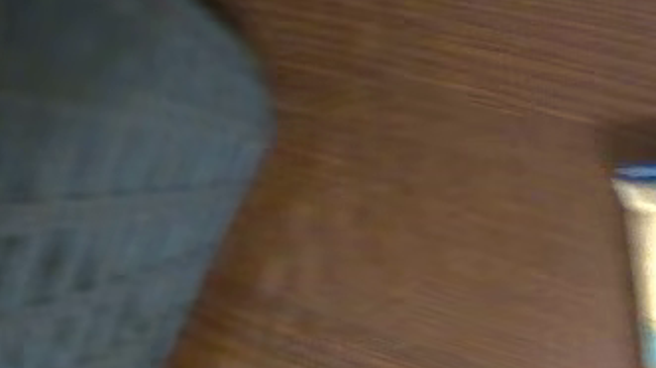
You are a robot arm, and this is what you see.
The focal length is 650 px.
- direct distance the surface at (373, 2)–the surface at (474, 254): 14.6cm
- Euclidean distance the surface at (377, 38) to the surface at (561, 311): 17.3cm
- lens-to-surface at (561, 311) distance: 32.9cm
